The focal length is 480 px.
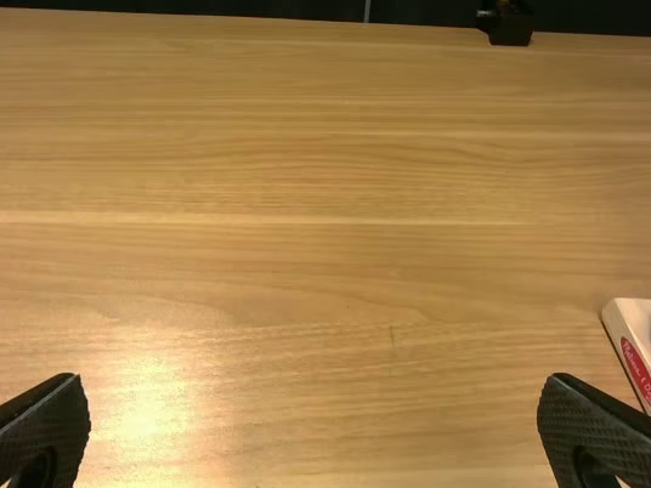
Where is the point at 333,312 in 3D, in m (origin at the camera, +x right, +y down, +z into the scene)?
(0.004, 0.037, 0.260)

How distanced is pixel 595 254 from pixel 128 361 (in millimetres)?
287

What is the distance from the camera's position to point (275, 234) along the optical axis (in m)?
0.299

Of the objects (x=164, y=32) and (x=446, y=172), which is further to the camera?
(x=164, y=32)

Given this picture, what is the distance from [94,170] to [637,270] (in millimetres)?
366

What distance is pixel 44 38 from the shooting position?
474 millimetres

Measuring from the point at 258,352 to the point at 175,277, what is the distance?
6.9 centimetres

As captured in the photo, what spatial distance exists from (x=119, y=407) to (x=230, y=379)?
0.051m

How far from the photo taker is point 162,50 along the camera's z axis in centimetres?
47.5

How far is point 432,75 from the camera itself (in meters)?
0.479

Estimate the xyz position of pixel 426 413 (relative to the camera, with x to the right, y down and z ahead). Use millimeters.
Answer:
(47, 79, 223)

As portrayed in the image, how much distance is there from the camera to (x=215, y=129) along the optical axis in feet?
1.240

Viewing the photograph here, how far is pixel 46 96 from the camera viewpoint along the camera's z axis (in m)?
0.393

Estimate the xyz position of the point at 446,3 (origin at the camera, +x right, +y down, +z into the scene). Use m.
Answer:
(0.146, -0.292, 0.575)

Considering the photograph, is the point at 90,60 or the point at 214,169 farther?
the point at 90,60

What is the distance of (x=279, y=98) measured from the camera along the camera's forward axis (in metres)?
0.422

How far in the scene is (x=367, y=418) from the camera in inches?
8.61

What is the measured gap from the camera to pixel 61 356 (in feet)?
0.738

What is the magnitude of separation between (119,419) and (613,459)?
0.650 ft

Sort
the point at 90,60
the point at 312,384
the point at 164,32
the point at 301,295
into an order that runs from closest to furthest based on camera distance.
the point at 312,384 → the point at 301,295 → the point at 90,60 → the point at 164,32

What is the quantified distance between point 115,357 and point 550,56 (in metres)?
0.545

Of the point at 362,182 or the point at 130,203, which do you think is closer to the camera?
the point at 130,203

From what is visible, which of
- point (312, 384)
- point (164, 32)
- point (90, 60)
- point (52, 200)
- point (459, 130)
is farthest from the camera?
point (164, 32)
